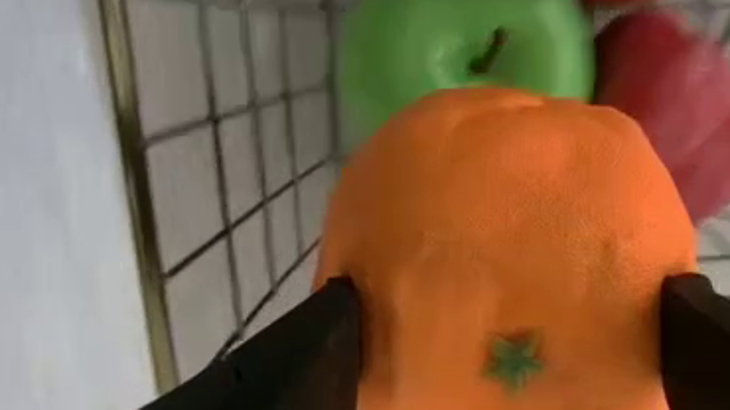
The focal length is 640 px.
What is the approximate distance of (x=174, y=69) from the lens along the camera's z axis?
0.252 meters

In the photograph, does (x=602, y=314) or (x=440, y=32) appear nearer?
(x=602, y=314)

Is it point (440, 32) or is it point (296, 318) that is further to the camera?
point (440, 32)

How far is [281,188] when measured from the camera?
0.861 ft

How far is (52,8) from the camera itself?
0.249 meters

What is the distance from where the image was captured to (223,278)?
273mm

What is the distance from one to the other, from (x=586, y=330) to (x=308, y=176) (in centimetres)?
17.9

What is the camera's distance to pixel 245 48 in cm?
25.0

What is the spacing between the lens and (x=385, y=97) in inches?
7.41

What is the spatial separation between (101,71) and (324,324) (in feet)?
0.658

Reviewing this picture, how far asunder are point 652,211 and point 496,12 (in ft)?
0.322

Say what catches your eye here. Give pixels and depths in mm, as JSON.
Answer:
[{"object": "red toy fruit", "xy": [687, 109], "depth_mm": 180}, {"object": "round orange toy fruit", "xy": [508, 310], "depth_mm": 95}]

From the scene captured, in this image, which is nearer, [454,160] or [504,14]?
[454,160]

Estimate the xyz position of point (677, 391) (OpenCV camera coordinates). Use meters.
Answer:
(0.046, 0.028, 0.089)

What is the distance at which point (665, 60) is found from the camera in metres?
0.184

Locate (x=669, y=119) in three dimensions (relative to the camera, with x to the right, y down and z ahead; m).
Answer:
(0.091, -0.026, 0.180)

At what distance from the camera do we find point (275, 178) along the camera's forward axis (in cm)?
26.1

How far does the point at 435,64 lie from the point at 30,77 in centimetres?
16.0
